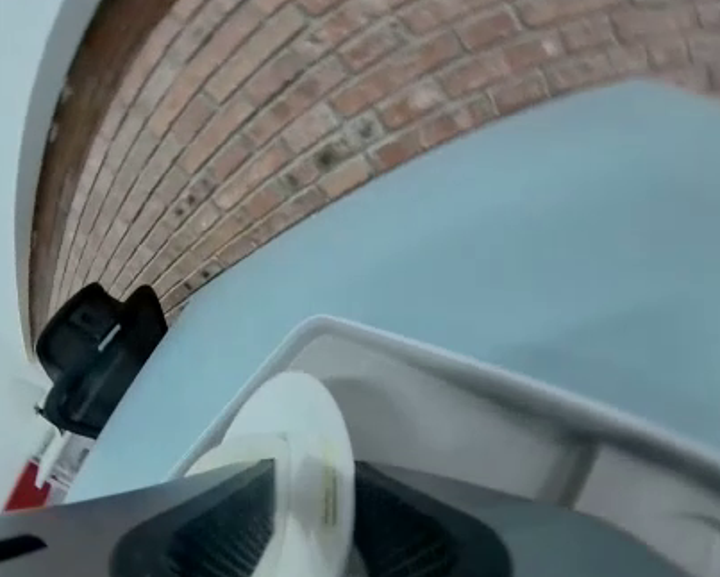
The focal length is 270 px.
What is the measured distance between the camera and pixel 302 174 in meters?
0.571

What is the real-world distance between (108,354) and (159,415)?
46.4 cm

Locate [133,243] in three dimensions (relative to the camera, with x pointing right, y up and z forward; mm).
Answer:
(-745, 183, 722)

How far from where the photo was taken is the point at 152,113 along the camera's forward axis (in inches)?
18.78

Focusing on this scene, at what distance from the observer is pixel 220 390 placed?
10.40 inches

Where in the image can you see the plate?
(293,476)

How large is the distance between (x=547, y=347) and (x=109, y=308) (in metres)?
0.956

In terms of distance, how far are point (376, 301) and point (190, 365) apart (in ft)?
1.086

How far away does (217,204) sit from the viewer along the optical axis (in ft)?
2.058

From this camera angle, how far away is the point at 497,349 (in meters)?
0.152

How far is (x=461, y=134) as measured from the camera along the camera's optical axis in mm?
495

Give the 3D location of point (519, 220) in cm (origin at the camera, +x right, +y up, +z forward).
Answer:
(14.0, 6.2, 23.1)

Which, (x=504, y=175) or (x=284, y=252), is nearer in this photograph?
(x=504, y=175)

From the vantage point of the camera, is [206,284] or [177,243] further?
[206,284]

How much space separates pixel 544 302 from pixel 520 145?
29.5 cm

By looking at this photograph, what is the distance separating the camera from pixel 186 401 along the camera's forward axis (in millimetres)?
287

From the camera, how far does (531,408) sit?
9.9 cm

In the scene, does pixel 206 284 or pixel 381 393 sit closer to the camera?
pixel 381 393
